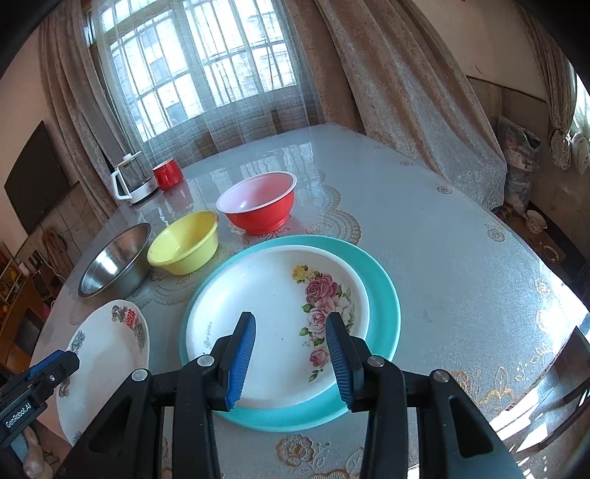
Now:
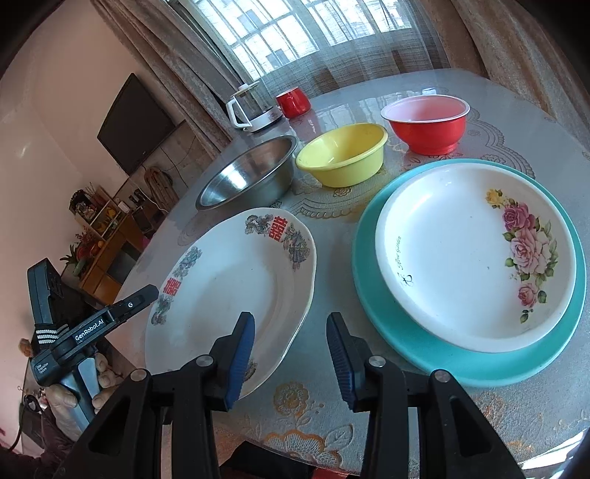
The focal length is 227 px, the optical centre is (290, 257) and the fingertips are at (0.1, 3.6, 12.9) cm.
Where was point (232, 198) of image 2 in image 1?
[105, 286]
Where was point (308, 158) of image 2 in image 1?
[157, 250]
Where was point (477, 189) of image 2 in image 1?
[284, 268]
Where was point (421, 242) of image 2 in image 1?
[228, 324]
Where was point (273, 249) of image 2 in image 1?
[130, 335]
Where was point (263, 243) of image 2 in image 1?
[124, 329]
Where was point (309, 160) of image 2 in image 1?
[159, 252]
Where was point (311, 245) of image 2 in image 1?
[147, 335]
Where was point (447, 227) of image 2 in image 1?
[251, 307]
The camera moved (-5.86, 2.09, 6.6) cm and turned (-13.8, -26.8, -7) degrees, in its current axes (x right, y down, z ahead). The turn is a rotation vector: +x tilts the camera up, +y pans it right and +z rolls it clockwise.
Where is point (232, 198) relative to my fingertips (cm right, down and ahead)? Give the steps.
In image 1: (105, 286)
Lens distortion: too large to triangulate
Depth ~ 24.8 cm
Right of the camera ~ -6.6 cm
Down from the camera ~ -6.8 cm
Offset = (right, down, depth) - fingertips = (-6.6, -6.8, 24.8) - (0.1, 3.6, 12.9) = (-6.7, -10.4, 11.9) cm
Between the fingers? no
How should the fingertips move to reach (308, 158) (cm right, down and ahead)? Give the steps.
In image 1: (157, 250)
Lens distortion: too large to triangulate
Depth ~ 27.2 cm
Right of the camera ~ 2.3 cm
Down from the camera ~ -12.8 cm
Offset = (right, down, depth) - fingertips = (2.3, -12.8, 27.2) - (0.1, 3.6, 12.9) = (2.2, -16.4, 14.3) cm
Between the fingers? no
